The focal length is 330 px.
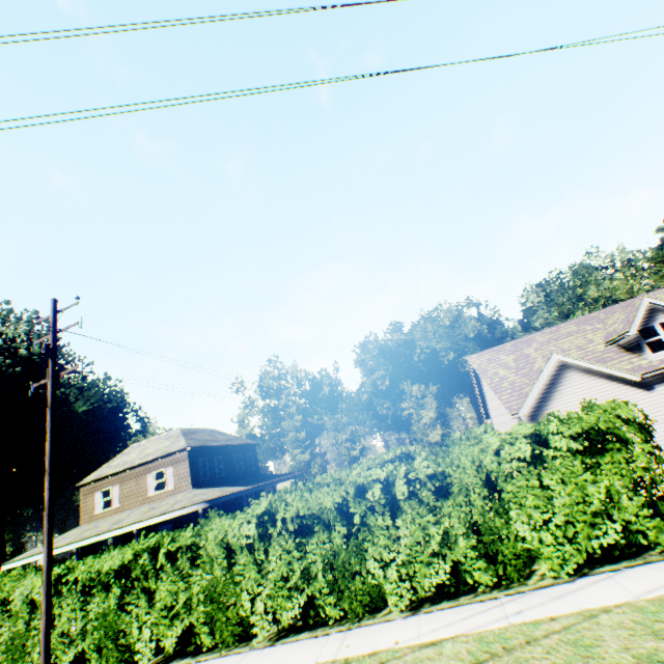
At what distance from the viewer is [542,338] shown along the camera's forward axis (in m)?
21.7

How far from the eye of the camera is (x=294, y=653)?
7578 millimetres

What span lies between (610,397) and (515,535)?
12560 millimetres

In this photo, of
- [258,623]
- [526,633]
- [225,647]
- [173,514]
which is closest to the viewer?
[526,633]

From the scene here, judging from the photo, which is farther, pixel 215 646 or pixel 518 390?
pixel 518 390

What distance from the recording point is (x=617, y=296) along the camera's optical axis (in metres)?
79.4

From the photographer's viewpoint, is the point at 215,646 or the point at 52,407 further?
the point at 52,407

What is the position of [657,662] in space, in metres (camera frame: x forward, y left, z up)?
(4.44, -4.35, -4.42)

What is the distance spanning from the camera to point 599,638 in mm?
5168

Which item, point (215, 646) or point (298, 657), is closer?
point (298, 657)

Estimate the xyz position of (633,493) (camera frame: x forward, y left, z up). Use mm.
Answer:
(7195, -6532, -3496)

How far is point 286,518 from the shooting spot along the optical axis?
30.9ft

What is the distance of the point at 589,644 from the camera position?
16.7 ft

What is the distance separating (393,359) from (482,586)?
49.9 metres

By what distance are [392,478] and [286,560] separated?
3.55 meters

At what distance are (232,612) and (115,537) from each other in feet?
72.2

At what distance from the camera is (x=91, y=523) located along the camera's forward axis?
2503 cm

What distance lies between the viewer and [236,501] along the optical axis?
91.7 feet

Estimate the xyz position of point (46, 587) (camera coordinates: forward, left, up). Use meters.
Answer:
(9.11, 7.84, -7.02)

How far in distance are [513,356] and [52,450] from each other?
23.2m

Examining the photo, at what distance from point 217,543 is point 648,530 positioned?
33.9 ft

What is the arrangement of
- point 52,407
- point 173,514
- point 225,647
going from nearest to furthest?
point 225,647
point 52,407
point 173,514

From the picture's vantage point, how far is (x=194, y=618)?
908 cm
